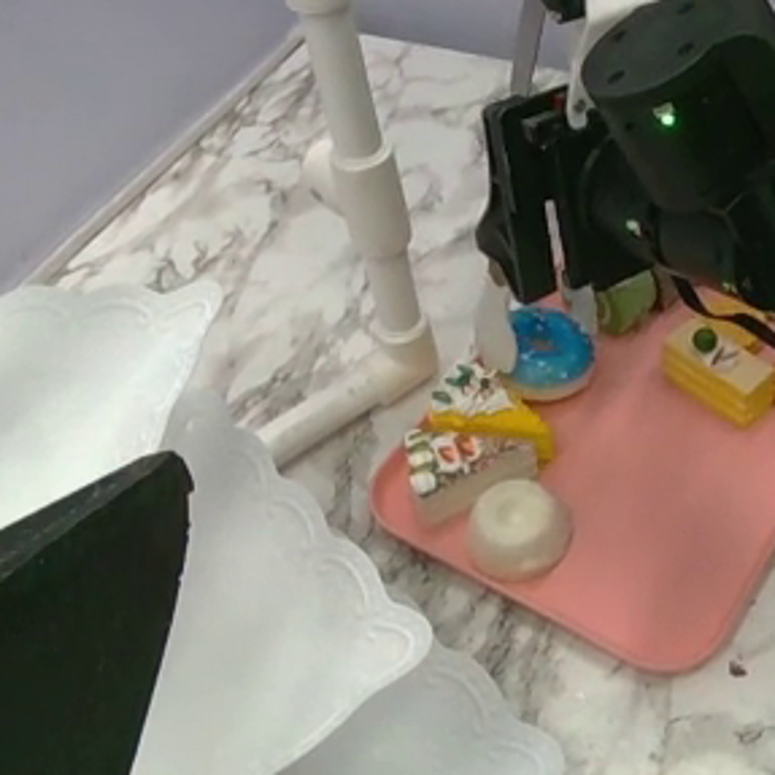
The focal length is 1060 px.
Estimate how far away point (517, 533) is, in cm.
55.8
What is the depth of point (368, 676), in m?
0.379
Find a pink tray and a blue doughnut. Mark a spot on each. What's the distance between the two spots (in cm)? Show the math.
Pink tray: pixel (687, 498), depth ≈ 59.4 cm
Blue doughnut: pixel (554, 349), depth ≈ 63.9 cm
Gap across the image ≈ 11.1 cm
Depth gap = 63.9 - 59.4 = 4.5 cm
Straight-line distance = √(gap across the image² + depth gap²) = √(11.1² + 4.5²) = 12.0 cm
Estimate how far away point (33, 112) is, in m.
0.765
